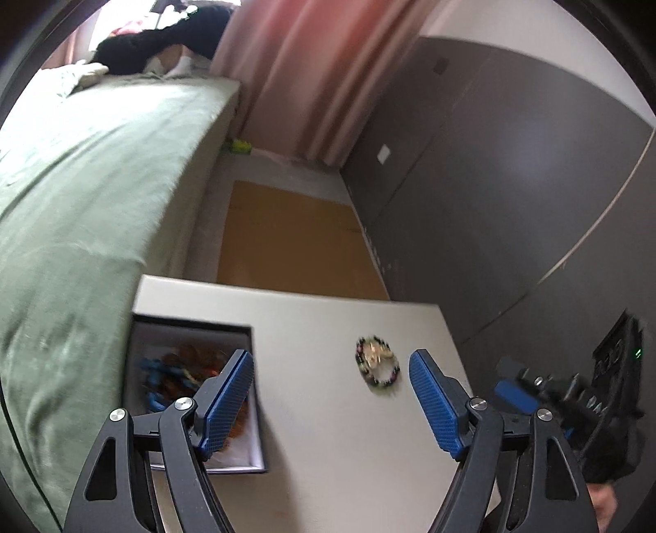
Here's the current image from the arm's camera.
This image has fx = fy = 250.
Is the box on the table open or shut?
Open.
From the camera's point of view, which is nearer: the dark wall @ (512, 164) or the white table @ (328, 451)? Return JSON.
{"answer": "white table"}
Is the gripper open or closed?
It is open.
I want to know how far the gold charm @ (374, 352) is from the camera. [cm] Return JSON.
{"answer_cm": 29.7}
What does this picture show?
A gripper with two blue-padded fingers is held over a white table with a beaded bracelet and a box of jewellery-like items on it, beside a bed with a green cover.
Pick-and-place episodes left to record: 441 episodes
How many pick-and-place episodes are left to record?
441 episodes
